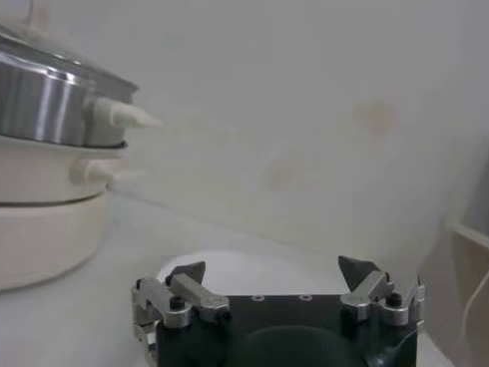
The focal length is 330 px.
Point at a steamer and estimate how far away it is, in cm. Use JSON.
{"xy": [12, 224], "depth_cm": 28.2}
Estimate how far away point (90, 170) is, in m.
0.308
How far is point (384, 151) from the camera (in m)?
0.719
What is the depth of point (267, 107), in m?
0.701
